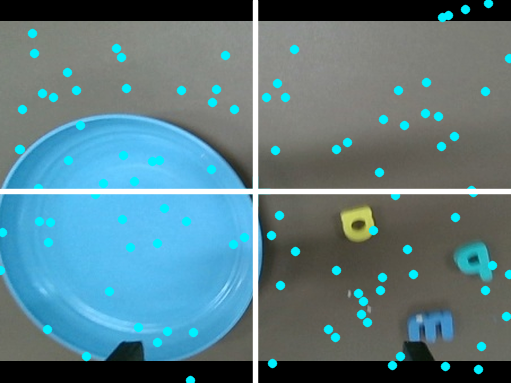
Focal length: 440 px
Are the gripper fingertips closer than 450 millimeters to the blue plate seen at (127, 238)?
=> Yes.
